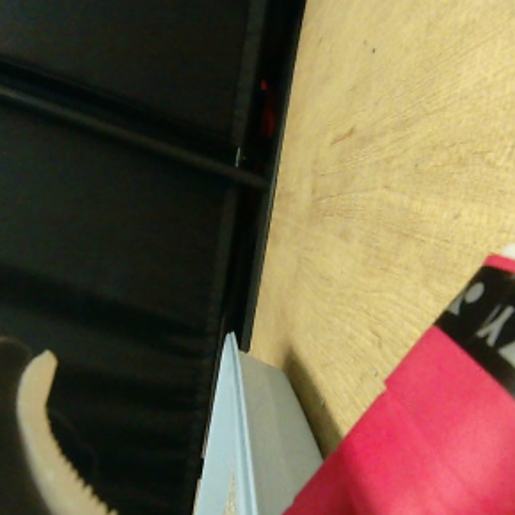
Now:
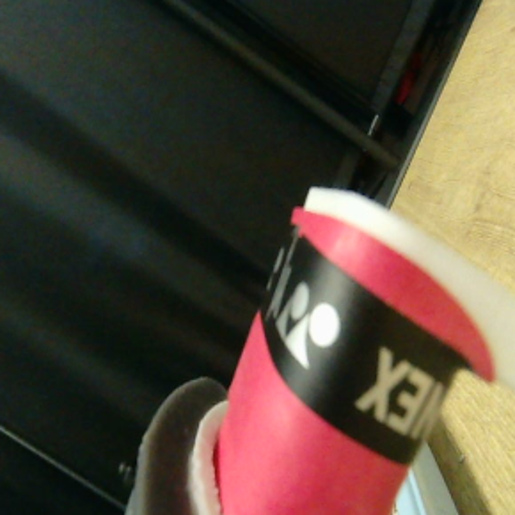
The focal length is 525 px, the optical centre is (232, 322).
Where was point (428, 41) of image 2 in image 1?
[267, 77]
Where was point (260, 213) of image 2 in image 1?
[157, 261]
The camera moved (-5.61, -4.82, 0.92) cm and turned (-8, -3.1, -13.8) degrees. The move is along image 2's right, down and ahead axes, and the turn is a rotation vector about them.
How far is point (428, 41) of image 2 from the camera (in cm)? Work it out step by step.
Same point in image 1: (267, 77)
Lens distortion: small
Corrected for the turn = (267, 77) rotated by (8, 3.1, 13.8) degrees = (371, 0)
Disparity in x = 371 - 428 = -57 px
Pixels from centre = 371 - 232 = 139 px
Depth = (focal length · move right - pixels from centre · move ahead) / disparity = (525 · (-5.61) - 139 · 0.92) / (-57) = (-2945.25 - 127.88) / (-57) = -3073.13 / (-57) = 53.9 cm
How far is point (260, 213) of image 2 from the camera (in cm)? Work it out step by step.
Same point in image 1: (157, 261)
Lens distortion: small
Corrected for the turn = (157, 261) rotated by (8, 3.1, 13.8) degrees = (210, 173)
Disparity in x = 210 - 260 = -50 px
Pixels from centre = 210 - 232 = -22 px
Depth = (focal length · move right - pixels from centre · move ahead) / disparity = (525 · (-5.61) - (-22) · 0.92) / (-50) = (-2945.25 - (-20.24)) / (-50) = -2925.01 / (-50) = 58.5 cm
